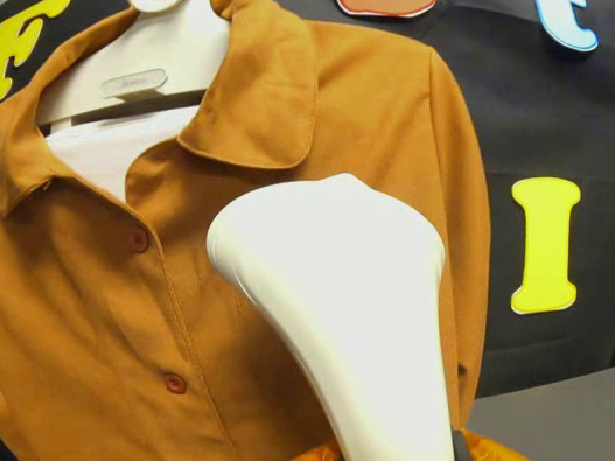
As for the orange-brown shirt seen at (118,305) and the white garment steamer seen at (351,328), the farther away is the orange-brown shirt.
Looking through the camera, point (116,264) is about 0.199 m away.
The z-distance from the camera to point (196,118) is 0.188 m.
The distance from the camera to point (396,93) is 0.224 m.
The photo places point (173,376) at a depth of 0.203 m.
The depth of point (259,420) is 0.208 m.
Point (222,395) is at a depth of 0.206 m.
